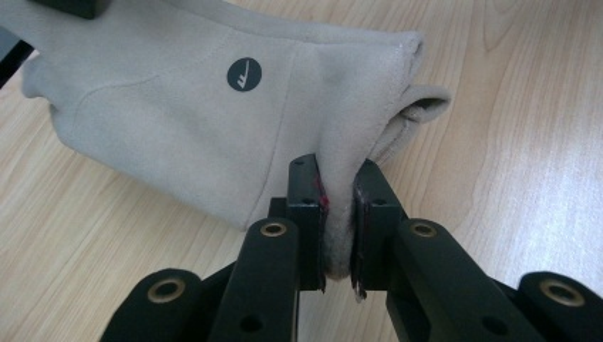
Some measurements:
I'd like to know which is nearer the camera: point 151,146 or point 386,30.
[A] point 151,146
[B] point 386,30
A
I'd like to know the distance between the cloth at 214,107 and point 95,184.
[A] 449 millimetres
[B] 276 millimetres
[C] 731 millimetres
[D] 170 millimetres
D
Of the two, the cloth at 214,107 and point 95,184, which one is farther back?
[A] the cloth at 214,107
[B] point 95,184
B
Is it point 310,60 or point 397,287 that's closer to the camera?
[A] point 310,60
[B] point 397,287
B
Please estimate how far point 515,171 lies from point 151,146.
[A] 265 millimetres
[B] 167 millimetres
B
How far off is point 444,224 from whoever took this picture?
[A] 269 millimetres
[B] 861 millimetres
[C] 150 millimetres
[D] 481 millimetres
C
Say the depth of point 515,171.
[A] 150 millimetres
[B] 361 millimetres
[C] 560 millimetres
[D] 233 millimetres
A
